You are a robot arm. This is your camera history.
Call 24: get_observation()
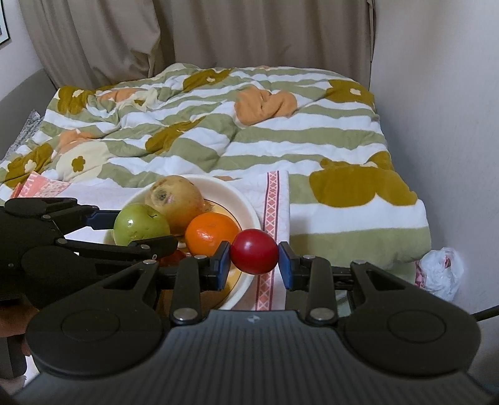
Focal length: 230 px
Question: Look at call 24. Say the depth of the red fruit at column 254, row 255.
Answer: 131 millimetres.

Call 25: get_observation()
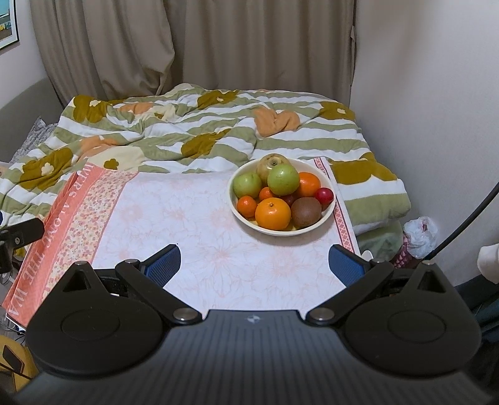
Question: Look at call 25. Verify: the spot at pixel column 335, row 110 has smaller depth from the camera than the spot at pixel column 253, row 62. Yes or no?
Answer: Yes.

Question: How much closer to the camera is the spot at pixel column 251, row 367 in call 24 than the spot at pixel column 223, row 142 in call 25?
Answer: 795 millimetres.

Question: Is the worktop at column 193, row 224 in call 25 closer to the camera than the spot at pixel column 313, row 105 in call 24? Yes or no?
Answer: Yes.

